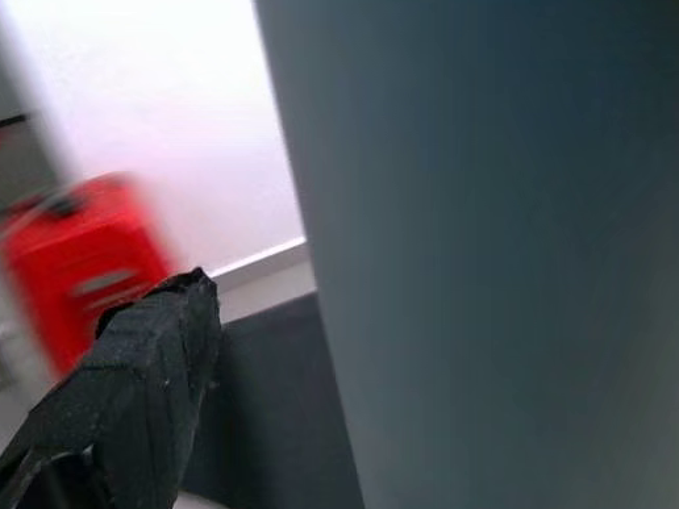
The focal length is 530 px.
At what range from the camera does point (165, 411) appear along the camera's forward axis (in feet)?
0.24

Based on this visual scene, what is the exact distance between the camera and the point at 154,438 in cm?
6.9

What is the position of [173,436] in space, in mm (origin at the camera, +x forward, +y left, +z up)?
(73, 23, -25)

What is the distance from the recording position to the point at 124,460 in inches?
2.49

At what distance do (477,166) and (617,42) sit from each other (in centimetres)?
1.3

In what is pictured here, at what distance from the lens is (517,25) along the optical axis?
0.134 feet

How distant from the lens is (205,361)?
8.8 centimetres

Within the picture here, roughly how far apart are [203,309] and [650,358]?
2.72 inches

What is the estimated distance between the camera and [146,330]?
0.08 m

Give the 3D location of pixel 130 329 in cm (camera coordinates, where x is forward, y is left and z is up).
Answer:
(7.9, 3.1, -1.1)

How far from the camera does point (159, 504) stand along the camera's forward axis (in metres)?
0.07

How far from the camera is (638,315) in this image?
0.135ft

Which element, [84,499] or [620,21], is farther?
[84,499]

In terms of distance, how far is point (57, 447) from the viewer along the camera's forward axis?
0.194 feet

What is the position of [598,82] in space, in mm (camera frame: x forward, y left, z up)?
(53, -27, 18)

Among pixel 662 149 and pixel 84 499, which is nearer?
pixel 662 149

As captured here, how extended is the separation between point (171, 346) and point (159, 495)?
20mm

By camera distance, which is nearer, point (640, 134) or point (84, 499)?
point (640, 134)
